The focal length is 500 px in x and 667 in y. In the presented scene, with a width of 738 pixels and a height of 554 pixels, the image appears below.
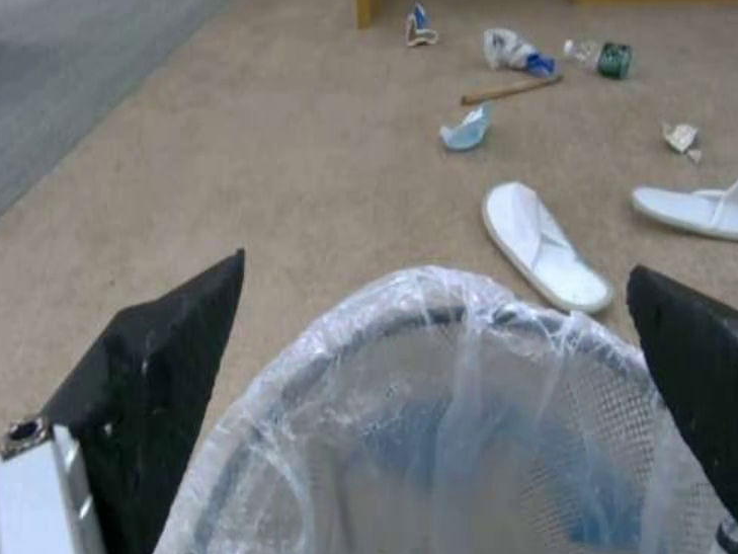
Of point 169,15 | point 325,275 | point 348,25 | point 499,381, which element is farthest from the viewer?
point 169,15

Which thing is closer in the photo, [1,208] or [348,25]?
[1,208]

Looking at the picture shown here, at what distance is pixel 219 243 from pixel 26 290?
295 mm

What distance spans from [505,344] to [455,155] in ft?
2.357

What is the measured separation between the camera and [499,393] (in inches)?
10.68

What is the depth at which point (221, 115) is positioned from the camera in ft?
3.843

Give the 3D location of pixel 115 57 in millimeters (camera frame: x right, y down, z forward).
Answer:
(-766, -501, 1545)

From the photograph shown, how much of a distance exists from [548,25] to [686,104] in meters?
0.499

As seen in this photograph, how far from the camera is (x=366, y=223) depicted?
826 mm

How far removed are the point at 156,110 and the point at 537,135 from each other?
89.7cm

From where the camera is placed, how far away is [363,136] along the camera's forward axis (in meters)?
1.033

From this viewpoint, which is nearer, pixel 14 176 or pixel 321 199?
pixel 321 199

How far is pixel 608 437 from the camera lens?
0.244m

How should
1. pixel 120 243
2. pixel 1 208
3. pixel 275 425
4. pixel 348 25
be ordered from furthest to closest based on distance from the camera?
pixel 348 25 > pixel 1 208 > pixel 120 243 > pixel 275 425

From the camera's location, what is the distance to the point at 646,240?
722 millimetres

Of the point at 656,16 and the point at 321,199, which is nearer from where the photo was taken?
the point at 321,199

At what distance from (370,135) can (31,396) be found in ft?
2.206

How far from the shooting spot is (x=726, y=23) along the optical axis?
127.2cm

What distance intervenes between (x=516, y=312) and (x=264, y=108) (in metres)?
1.019

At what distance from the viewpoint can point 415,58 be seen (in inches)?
51.45

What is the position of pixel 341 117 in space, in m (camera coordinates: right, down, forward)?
(-0.058, -0.264, 1.103)

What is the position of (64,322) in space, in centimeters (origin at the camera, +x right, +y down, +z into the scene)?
(-43.9, 5.0, 73.6)

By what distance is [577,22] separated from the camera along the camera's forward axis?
1.375 metres
